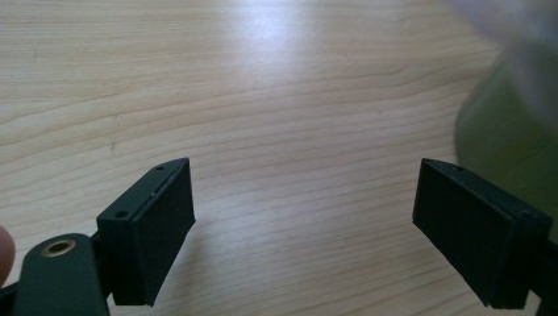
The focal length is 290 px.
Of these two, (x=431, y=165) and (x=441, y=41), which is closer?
(x=431, y=165)

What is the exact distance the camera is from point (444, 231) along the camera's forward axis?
81mm

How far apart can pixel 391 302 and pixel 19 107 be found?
7.50 inches

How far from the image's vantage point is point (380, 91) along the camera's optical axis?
168 millimetres

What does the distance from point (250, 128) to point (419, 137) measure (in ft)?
0.297

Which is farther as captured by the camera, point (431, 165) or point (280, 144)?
point (280, 144)

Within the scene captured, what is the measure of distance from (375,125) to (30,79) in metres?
0.183

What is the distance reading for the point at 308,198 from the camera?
0.130 m

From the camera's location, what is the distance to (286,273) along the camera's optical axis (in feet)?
0.368

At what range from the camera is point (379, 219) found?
0.128 metres

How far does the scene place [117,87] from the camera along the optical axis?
15.0 centimetres

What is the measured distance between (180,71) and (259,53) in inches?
1.90

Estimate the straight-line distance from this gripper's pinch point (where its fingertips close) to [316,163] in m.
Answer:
0.027

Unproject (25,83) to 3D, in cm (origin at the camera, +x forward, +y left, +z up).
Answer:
(14.6, 13.0, 3.8)

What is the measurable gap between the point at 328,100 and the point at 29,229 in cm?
14.8

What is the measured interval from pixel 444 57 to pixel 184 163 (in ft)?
0.609

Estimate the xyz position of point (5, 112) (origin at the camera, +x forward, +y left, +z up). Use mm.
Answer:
(136, 131, 22)

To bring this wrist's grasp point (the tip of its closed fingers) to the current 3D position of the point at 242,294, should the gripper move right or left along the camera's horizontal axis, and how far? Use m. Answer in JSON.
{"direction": "left", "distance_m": 0.023}

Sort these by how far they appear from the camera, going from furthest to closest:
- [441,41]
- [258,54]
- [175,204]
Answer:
[441,41], [258,54], [175,204]

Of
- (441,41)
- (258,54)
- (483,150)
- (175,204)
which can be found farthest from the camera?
(441,41)

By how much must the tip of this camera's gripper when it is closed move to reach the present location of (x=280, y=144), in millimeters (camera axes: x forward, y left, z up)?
(29, 9, 14)

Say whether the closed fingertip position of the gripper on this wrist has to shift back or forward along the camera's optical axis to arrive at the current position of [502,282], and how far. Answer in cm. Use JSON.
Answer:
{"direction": "back", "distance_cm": 4.9}

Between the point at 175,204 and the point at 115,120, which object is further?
the point at 115,120

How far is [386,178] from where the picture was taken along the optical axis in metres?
0.139

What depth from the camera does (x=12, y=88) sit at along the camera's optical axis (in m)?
0.143

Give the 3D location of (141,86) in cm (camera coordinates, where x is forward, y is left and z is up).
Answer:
(15.2, 7.4, 3.9)

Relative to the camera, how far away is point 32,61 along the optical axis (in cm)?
15.4
